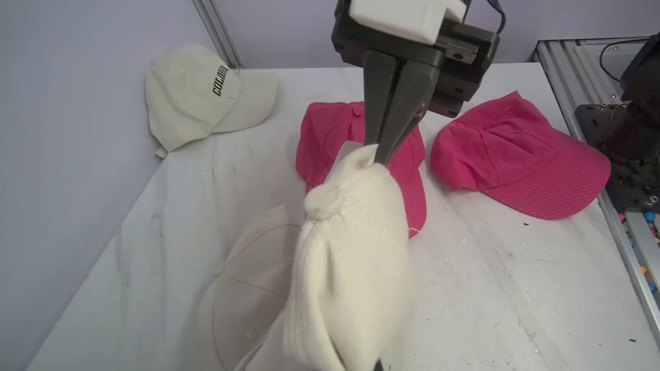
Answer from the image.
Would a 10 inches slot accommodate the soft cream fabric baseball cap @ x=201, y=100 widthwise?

yep

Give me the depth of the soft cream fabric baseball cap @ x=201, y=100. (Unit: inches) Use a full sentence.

Along the camera's viewing axis, the soft cream fabric baseball cap @ x=201, y=100 is 19.3 inches out.

